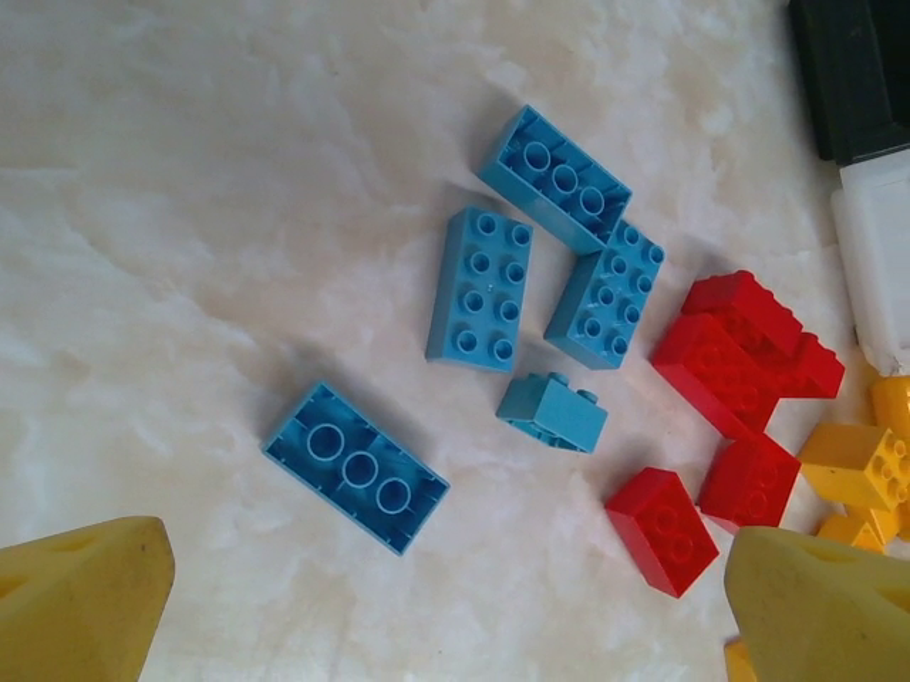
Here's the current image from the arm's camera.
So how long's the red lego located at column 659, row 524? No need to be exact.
2 inches.
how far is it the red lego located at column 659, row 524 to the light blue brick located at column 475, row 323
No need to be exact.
5 inches.
